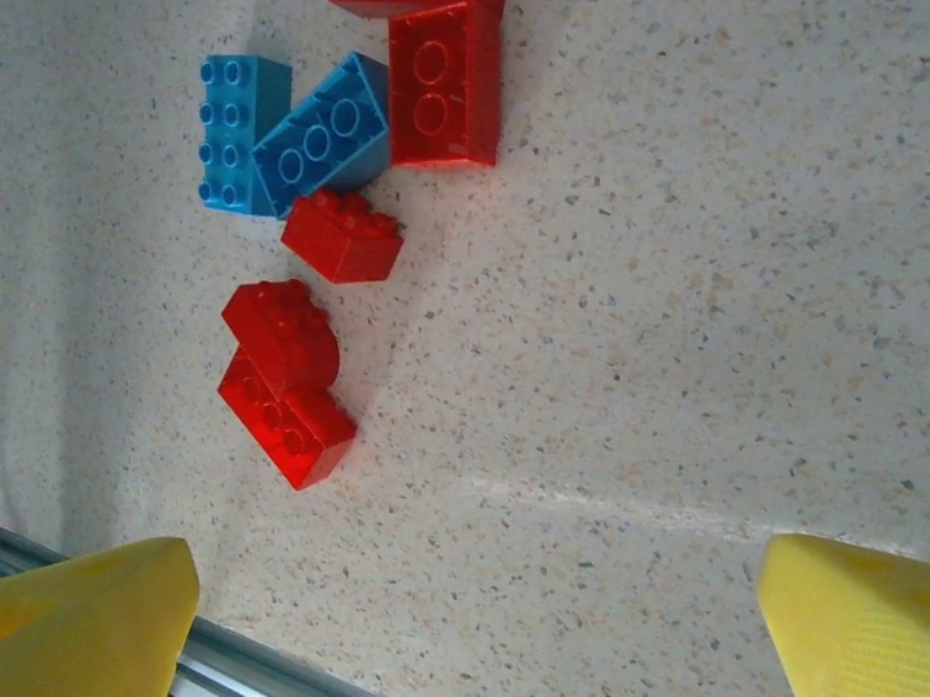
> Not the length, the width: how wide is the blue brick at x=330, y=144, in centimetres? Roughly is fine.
Around 4 centimeters across.
